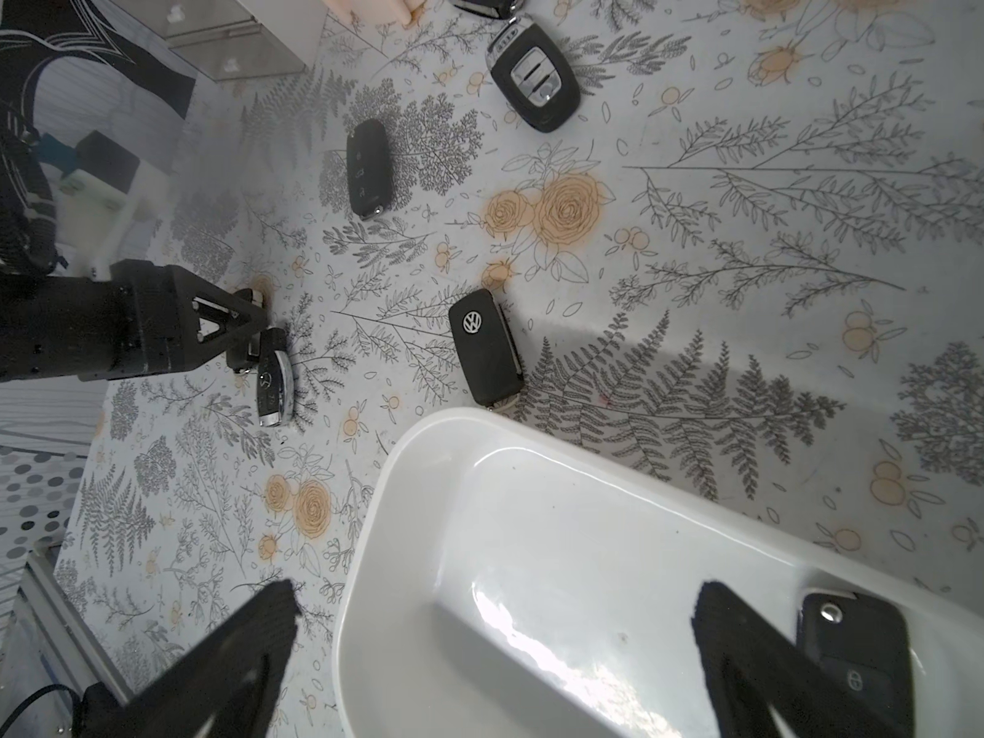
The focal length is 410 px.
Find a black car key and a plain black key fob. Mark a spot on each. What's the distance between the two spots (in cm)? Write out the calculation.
Black car key: pixel (534, 78), depth ~ 25.2 cm
Plain black key fob: pixel (485, 347), depth ~ 24.2 cm
Offset across the image ~ 15.6 cm
Depth offset = 25.2 - 24.2 = 1.0 cm
Straight-line distance = sqrt(offset across the image**2 + depth offset**2) = sqrt(15.6**2 + 1.0**2) = 15.6 cm
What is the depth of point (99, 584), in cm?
42.9
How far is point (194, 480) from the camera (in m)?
0.379
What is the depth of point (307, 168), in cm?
36.0
